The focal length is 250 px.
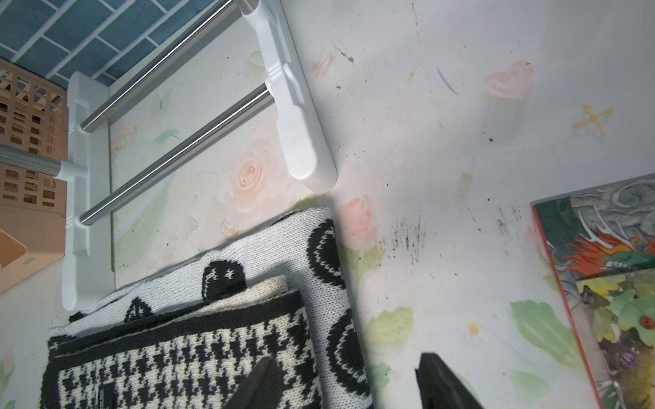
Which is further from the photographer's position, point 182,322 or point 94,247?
point 94,247

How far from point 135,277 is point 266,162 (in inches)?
9.74

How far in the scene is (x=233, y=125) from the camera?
347 mm

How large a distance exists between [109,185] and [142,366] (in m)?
0.297

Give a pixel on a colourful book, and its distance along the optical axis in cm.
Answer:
(623, 279), 15.5 cm

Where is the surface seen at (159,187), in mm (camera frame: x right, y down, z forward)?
(-243, -22, 387)

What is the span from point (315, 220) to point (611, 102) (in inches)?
9.64

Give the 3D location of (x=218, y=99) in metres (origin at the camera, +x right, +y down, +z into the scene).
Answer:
(-0.152, -0.137, 0.375)

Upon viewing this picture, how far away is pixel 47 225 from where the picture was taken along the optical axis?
428mm

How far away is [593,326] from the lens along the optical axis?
0.157 m

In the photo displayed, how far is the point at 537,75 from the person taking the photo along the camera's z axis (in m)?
0.210

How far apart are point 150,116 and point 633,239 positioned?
590mm

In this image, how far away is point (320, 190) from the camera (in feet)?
0.857

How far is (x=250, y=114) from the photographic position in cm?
33.8

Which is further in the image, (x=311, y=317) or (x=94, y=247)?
(x=94, y=247)

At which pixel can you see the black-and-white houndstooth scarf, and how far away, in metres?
(180, 378), 0.236 metres

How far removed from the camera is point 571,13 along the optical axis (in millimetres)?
210

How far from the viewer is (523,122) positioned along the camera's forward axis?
206 mm
